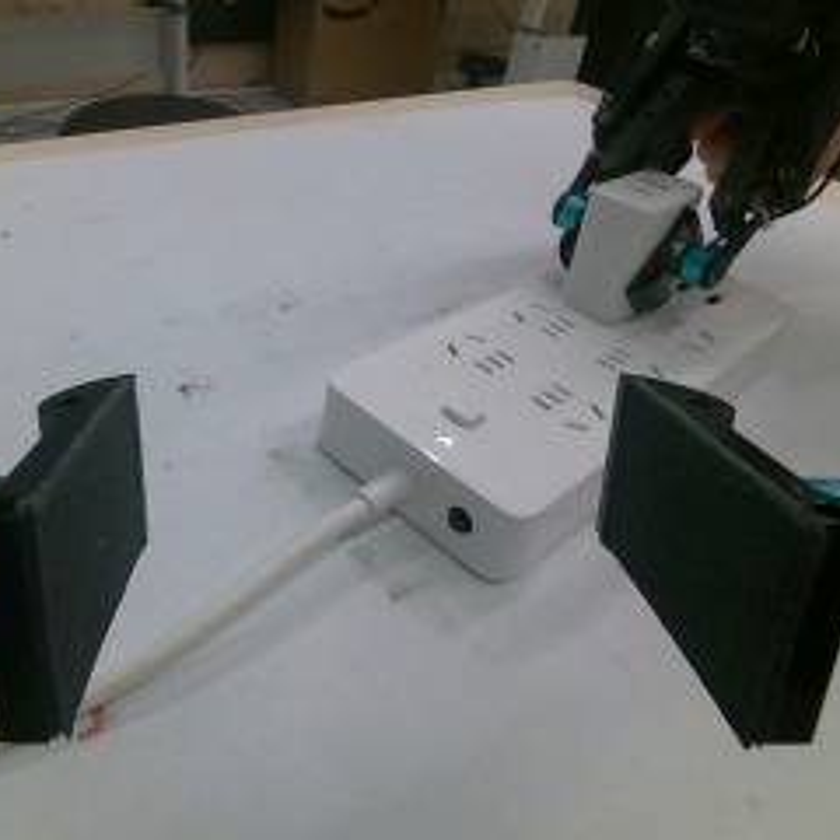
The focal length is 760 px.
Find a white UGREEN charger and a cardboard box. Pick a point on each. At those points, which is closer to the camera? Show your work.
White UGREEN charger: pixel (470, 407), depth ~ 25.1 cm
Cardboard box: pixel (355, 43), depth ~ 256.5 cm
Compare the depths: 25.1 < 256.5
Closer to the camera: white UGREEN charger
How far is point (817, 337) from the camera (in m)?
0.377
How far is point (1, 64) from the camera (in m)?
1.720
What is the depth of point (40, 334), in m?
0.318
